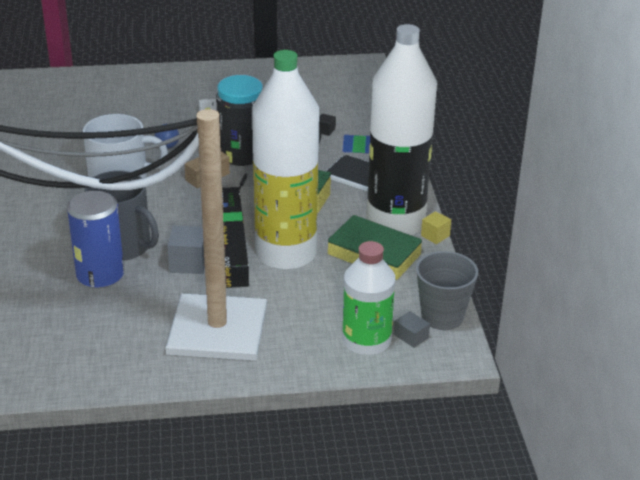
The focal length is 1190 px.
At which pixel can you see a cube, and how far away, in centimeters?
(327, 124), 195.2 centimeters

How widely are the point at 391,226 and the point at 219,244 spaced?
34.7 cm

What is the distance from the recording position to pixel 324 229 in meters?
1.752

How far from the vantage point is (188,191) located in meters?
1.827

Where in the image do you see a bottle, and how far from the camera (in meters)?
(401,136), 1.638 meters

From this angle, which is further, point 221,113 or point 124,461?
point 124,461

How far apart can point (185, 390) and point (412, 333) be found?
29.9cm

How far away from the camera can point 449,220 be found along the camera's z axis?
1.723 metres

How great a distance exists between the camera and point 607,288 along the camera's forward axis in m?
1.949

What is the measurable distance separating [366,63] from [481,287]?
927 millimetres

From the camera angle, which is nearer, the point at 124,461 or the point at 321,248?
the point at 321,248

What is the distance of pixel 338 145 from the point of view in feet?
6.371

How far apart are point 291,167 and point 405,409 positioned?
3.704ft

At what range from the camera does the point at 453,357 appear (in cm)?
152.9

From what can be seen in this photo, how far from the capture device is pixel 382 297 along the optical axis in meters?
1.480

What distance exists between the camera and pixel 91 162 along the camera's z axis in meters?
1.811

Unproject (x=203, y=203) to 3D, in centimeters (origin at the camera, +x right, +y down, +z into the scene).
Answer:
(-14.0, -4.4, 143.4)

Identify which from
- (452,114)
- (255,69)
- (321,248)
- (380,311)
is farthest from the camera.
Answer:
(452,114)

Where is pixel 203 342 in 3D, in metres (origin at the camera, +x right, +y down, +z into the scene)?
(-0.149, 0.131, 1.522)
